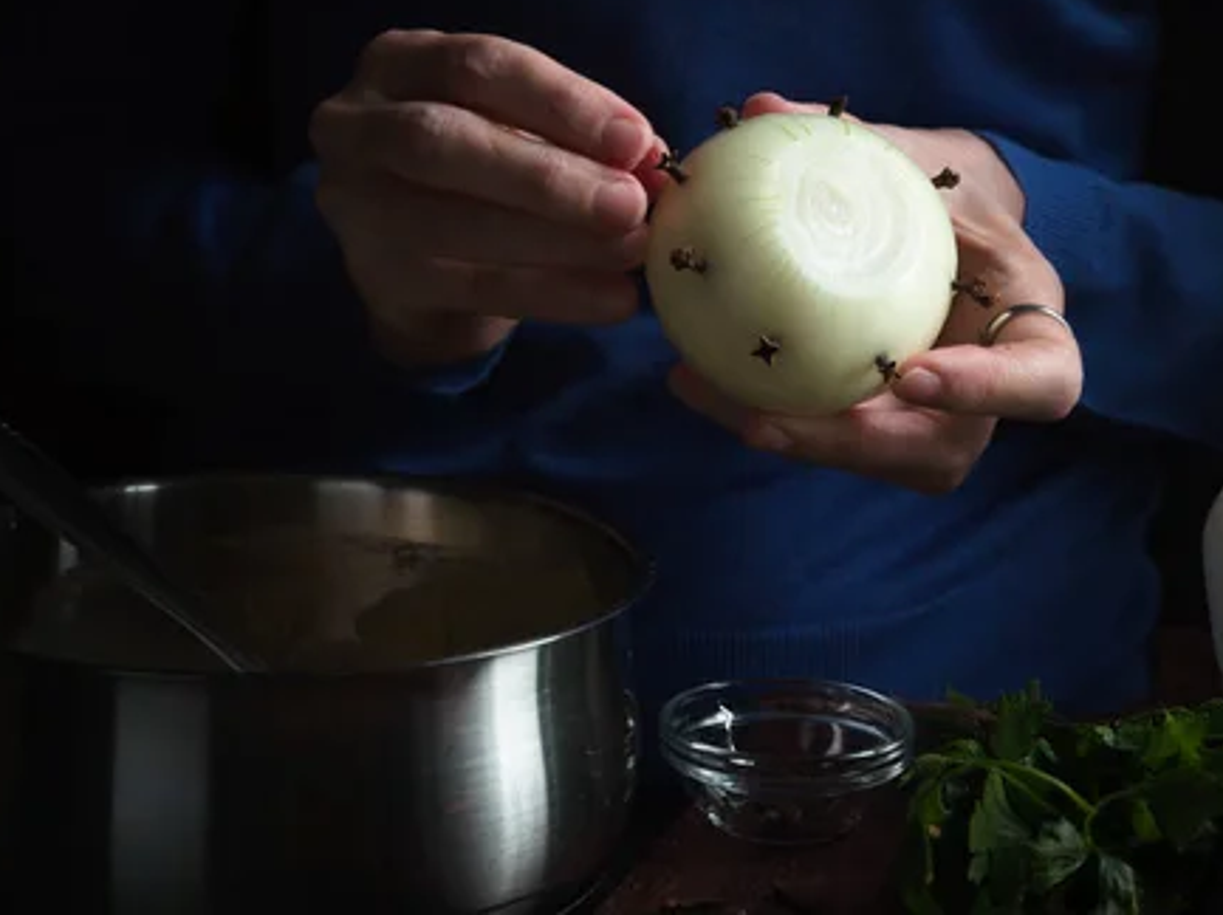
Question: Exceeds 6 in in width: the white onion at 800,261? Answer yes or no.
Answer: no

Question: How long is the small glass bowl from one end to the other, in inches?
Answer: roughly 3.0 in

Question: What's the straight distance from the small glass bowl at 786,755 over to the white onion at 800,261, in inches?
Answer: roughly 6.4 in

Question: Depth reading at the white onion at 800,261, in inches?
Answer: roughly 37.1 in

